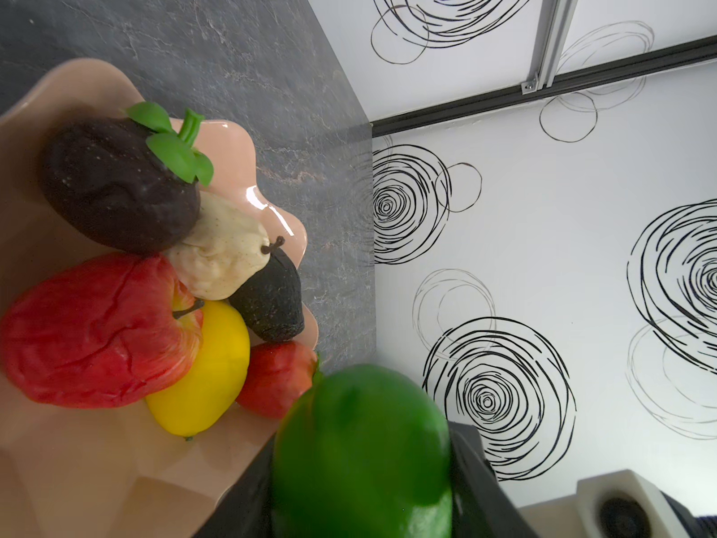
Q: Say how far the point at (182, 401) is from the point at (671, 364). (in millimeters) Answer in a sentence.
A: The actual distance between the point at (182, 401) and the point at (671, 364) is close to 805mm.
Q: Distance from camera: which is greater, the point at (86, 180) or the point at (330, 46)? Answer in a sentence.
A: In terms of distance to the camera, between the point at (86, 180) and the point at (330, 46) the larger belongs to the point at (330, 46).
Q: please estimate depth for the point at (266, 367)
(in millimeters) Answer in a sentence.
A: The point at (266, 367) sits 235mm from the camera.
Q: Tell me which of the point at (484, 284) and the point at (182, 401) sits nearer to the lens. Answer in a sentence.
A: In this photo, of the point at (484, 284) and the point at (182, 401), the one closer to the camera is the point at (182, 401).
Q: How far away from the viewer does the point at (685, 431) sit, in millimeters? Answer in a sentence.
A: From the viewpoint of this photo, the point at (685, 431) is 532mm away.
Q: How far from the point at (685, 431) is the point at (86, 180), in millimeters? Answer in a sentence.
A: The vector from the point at (86, 180) to the point at (685, 431) has a length of 881mm.
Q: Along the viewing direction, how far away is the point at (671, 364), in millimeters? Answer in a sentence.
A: The scene depth at the point at (671, 364) is 556mm.
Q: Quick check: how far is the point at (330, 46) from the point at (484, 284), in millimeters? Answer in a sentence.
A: A string stretched from the point at (330, 46) to the point at (484, 284) would measure 565mm.
